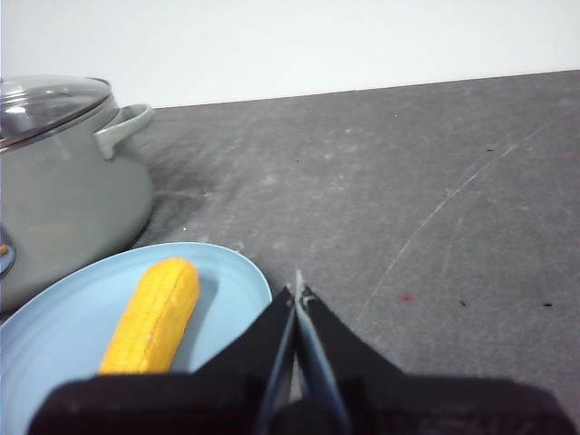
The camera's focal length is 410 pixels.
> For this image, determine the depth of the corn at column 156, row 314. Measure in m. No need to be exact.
0.26 metres
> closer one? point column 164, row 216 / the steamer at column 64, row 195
the steamer at column 64, row 195
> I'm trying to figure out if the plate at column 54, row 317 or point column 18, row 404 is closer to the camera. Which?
point column 18, row 404
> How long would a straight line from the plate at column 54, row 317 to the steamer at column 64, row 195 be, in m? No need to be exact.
0.09 metres
